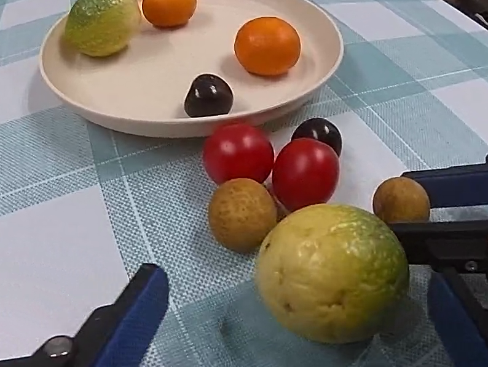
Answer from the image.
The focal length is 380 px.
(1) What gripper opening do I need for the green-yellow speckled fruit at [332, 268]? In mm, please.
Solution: 49 mm
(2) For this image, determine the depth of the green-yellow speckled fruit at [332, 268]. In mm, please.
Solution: 117 mm
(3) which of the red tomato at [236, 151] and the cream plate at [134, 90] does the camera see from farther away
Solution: the cream plate
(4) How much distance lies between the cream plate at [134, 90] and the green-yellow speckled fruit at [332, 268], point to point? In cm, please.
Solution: 19 cm
